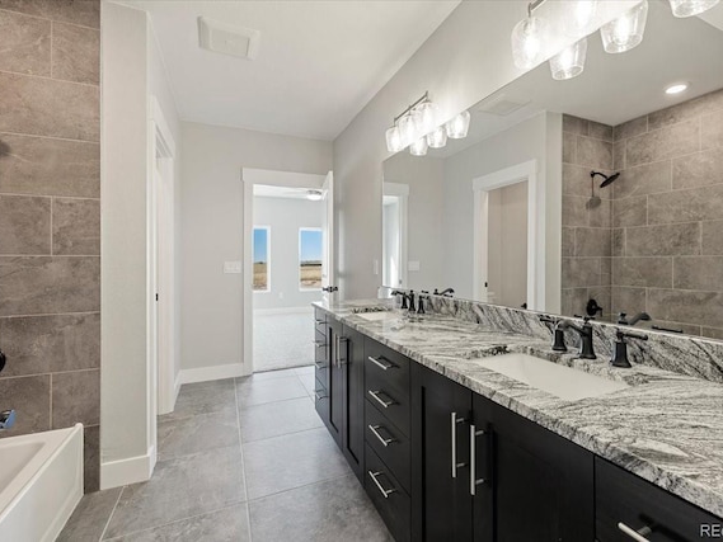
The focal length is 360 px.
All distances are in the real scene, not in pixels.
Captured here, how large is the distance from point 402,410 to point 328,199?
242 centimetres

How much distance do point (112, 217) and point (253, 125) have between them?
2205 mm

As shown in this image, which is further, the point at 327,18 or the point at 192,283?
the point at 192,283

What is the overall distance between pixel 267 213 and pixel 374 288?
5.70 metres

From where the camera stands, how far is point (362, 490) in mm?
1886

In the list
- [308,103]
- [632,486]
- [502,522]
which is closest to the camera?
[632,486]

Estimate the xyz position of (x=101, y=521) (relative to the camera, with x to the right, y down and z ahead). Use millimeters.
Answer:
(-1203, 1160, 1735)

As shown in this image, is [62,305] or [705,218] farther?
[62,305]

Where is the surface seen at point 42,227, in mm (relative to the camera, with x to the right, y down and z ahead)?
(-1601, -218, 1899)

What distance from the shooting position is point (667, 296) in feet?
3.58

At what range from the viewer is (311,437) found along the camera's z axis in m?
2.47

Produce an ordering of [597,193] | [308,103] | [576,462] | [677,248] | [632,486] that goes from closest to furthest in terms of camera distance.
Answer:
[632,486], [576,462], [677,248], [597,193], [308,103]

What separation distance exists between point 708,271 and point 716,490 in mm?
792

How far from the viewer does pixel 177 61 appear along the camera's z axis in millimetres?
2661

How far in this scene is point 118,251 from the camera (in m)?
2.03

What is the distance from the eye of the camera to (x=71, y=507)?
5.93 ft

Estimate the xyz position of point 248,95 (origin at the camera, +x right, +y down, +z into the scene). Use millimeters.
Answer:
(-970, -1516, 3177)

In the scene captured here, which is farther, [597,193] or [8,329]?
[8,329]

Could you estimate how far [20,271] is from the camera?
6.15ft

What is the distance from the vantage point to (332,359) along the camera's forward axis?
229 centimetres

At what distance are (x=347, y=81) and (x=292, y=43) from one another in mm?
595

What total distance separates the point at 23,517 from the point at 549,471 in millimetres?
1795

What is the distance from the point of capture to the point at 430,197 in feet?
7.63
